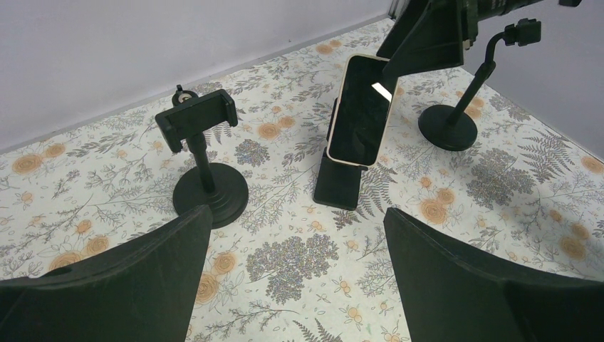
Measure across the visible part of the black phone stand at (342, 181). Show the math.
Actual size ≈ 7.0 cm
Edges: (318, 175), (359, 186)
Apparent size = sqrt((359 - 318)^2 + (186 - 175)^2) = 42 px
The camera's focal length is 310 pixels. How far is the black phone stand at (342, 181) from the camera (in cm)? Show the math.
Distance from the camera = focal length * actual size / apparent size = 310 * 7.0 / 42 = 51.7 cm
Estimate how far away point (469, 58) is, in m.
0.74
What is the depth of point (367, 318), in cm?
39.3
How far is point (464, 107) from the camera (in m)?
0.56
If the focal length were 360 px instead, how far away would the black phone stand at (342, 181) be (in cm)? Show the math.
Distance from the camera = focal length * actual size / apparent size = 360 * 7.0 / 42 = 60.0 cm
